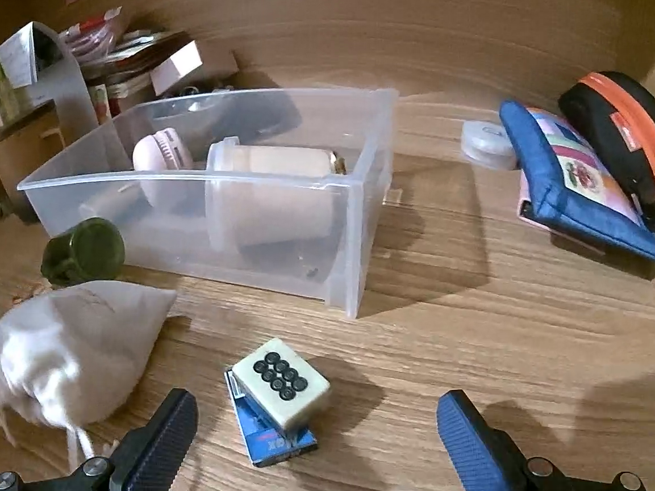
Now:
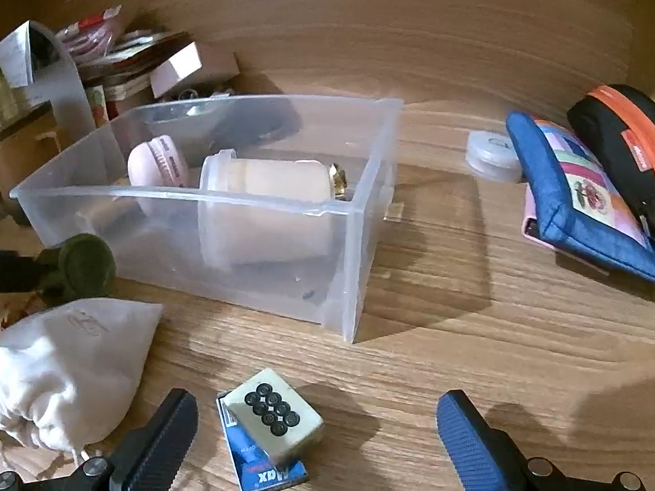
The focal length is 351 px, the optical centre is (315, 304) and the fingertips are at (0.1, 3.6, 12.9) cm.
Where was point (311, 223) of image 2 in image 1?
[313, 199]
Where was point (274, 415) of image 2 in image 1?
[282, 381]
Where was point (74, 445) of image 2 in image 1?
[76, 423]
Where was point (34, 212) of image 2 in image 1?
[40, 203]
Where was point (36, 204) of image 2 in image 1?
[42, 195]
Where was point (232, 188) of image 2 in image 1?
[237, 169]
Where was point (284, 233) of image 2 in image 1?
[287, 210]
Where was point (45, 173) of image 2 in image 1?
[50, 168]
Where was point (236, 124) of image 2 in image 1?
[236, 119]
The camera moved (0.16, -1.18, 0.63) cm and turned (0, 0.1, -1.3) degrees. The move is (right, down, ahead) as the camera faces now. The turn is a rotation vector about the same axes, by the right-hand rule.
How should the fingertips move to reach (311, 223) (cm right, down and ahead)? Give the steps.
In image 1: (313, 199)
Lens distortion: too large to triangulate
Depth by eye ≈ 12.8 cm
Right of the camera = (x - centre x) · depth / focal length = (311 - 315) · 12.8 / 351 = -0.1 cm
Down from the camera = (y - centre y) · depth / focal length = (223 - 304) · 12.8 / 351 = -3.0 cm
Offset = (right, down, depth) - fingertips = (-0.1, -3.0, 12.8) - (0.1, 3.6, 12.9) = (-0.2, -6.6, -0.1) cm
Between the fingers? no
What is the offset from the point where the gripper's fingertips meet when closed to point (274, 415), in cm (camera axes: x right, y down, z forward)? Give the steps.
In image 1: (282, 381)
Lens distortion: small
Without the rotation = (282, 381) rotated by (0, -0.1, 1.3) degrees = (280, 380)
Disparity in y = 380 - 415 = -35 px
Pixels from centre = 380 - 304 = 76 px
Depth = (focal length · move down - pixels from centre · move ahead) / disparity = (351 · (-1.18) - 76 · 0.63) / (-35) = (-414.18 - 47.88) / (-35) = -462.06 / (-35) = 13.2 cm
Right of the camera = (x - centre x) · depth / focal length = (274 - 315) · 13.2 / 351 = -1.5 cm
Down from the camera = (y - centre y) · depth / focal length = (415 - 304) · 13.2 / 351 = 4.2 cm
Offset = (right, down, depth) - fingertips = (-1.5, 4.2, 13.2) - (0.1, 3.6, 12.9) = (-1.6, 0.6, 0.3) cm
Between the fingers? yes
